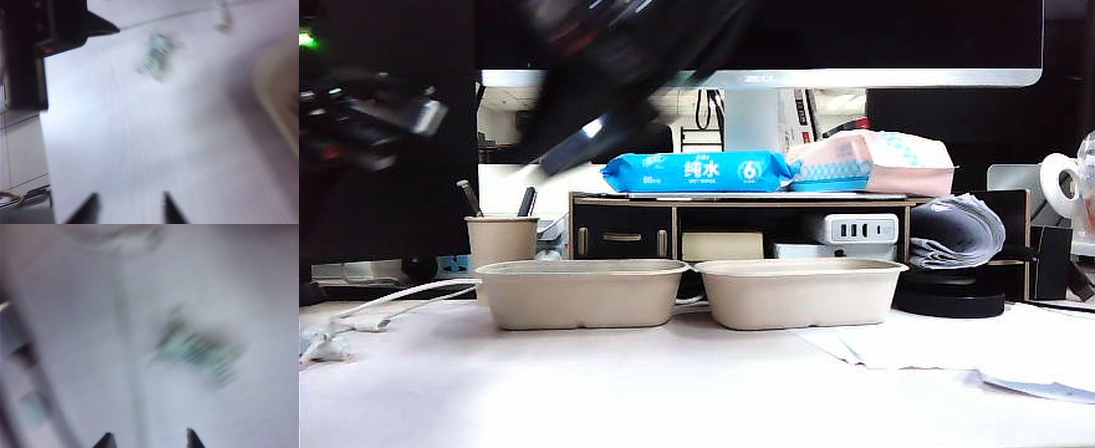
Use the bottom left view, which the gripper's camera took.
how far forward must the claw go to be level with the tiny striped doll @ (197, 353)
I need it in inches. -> 3.4 in forward.
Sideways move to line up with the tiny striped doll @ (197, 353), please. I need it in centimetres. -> 2.5 cm to the right.
